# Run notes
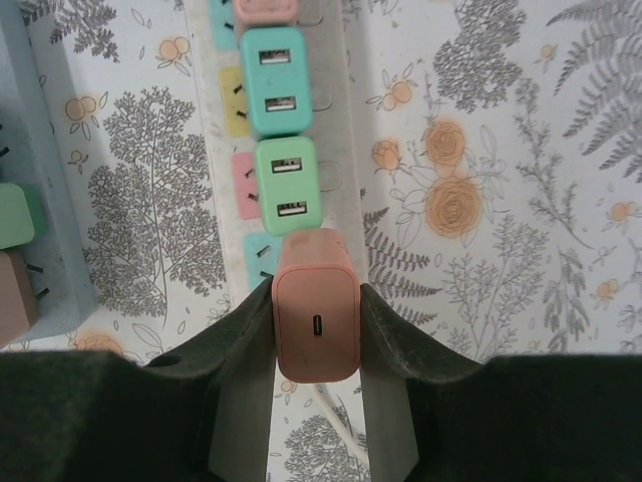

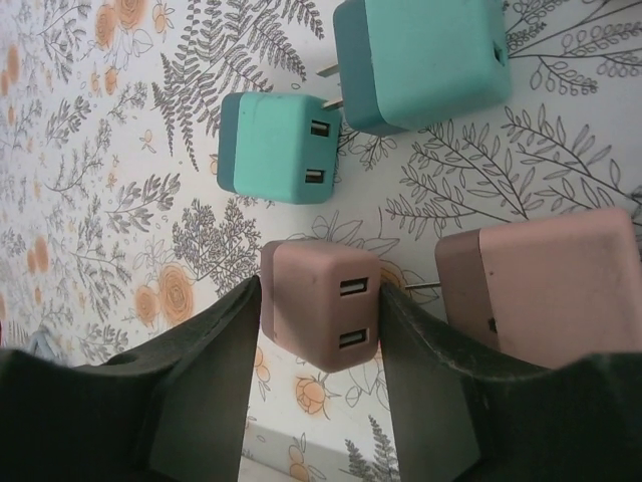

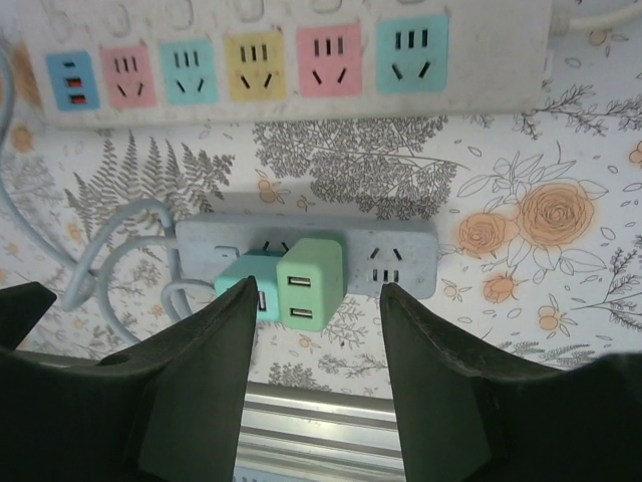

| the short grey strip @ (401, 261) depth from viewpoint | 23.4 cm |
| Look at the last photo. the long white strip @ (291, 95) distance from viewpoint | 21.5 cm |
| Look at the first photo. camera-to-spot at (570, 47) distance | 25.6 cm |
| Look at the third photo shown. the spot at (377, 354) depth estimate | 29.3 cm |
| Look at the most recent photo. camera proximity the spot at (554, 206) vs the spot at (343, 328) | The spot at (554, 206) |
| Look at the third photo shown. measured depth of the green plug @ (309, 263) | 19.4 cm |
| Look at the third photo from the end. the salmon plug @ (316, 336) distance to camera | 12.6 cm |
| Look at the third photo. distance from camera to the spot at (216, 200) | 28.4 cm |
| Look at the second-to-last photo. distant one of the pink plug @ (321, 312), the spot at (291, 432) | The spot at (291, 432) |
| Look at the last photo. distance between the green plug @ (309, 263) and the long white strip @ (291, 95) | 9.3 cm |
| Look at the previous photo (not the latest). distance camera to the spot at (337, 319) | 12.6 cm |
